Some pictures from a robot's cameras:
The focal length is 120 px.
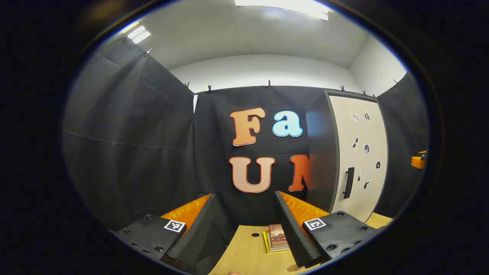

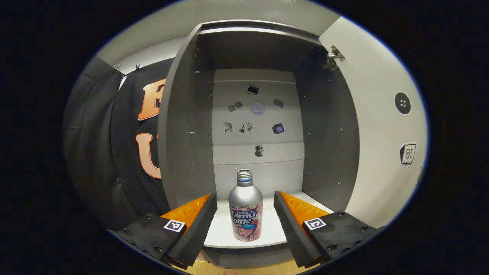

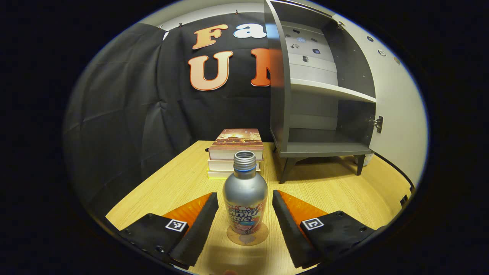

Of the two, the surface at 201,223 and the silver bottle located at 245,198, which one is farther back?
The silver bottle located at 245,198.

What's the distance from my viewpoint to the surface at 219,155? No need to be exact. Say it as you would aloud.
Forty-two centimetres.

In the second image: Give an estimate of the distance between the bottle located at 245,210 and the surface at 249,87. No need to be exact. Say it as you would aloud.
Forty-nine centimetres.

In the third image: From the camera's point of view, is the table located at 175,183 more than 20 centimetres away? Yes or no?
Yes.

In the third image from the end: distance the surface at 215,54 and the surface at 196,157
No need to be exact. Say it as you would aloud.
Two hundred eleven centimetres.

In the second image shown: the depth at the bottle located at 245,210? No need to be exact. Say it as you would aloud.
Eighteen centimetres.

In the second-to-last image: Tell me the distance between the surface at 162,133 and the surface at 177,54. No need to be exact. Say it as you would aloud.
Seventeen centimetres.

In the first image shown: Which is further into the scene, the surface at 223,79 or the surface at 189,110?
The surface at 223,79.

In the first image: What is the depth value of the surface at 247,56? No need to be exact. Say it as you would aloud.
One hundred sixty-eight centimetres.

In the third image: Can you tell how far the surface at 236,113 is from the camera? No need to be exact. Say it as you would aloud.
Seventy-nine centimetres.

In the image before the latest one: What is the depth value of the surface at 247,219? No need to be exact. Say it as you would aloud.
Eighteen centimetres.

